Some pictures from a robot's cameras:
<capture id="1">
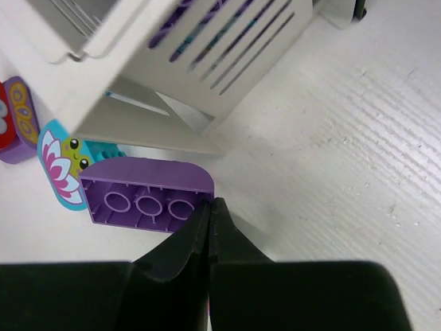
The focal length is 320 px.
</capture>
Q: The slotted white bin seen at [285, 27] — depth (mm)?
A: 148 mm
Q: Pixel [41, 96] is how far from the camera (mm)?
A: 79 mm
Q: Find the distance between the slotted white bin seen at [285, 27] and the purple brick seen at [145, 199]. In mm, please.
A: 105 mm
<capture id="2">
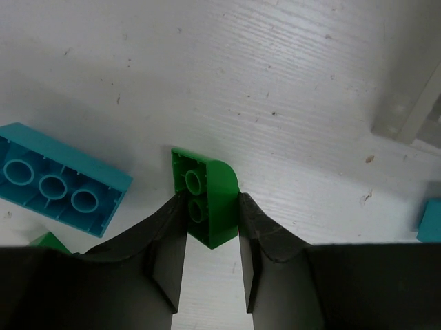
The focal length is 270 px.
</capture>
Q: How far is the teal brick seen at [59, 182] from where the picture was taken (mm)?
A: 139 mm
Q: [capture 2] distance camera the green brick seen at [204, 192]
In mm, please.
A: 138 mm
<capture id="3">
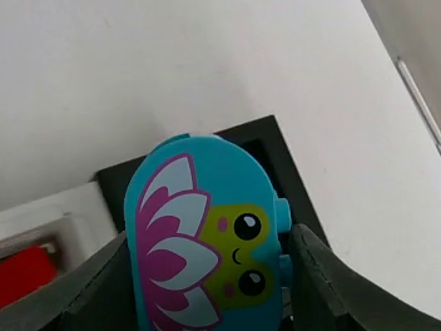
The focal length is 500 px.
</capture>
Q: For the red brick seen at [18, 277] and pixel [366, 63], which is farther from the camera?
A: pixel [366, 63]
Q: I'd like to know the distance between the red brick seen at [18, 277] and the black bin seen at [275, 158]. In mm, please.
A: 147 mm
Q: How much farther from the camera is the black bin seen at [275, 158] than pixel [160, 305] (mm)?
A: 151 mm
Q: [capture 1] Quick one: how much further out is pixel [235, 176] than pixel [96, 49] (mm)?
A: 125 mm
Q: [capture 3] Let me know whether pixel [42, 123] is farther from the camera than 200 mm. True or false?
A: true
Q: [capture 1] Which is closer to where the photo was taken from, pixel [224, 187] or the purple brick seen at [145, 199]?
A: the purple brick seen at [145, 199]
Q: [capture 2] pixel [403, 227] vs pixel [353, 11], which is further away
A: pixel [403, 227]
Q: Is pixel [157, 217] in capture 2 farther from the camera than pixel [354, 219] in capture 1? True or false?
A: false
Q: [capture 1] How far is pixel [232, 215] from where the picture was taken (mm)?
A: 198 mm
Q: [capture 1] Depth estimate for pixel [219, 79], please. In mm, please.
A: 142 mm
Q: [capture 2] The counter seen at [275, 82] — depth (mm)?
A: 148 mm
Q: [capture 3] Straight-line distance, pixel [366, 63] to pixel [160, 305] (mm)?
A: 437 mm
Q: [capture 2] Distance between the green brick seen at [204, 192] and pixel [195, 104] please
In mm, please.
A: 49 mm
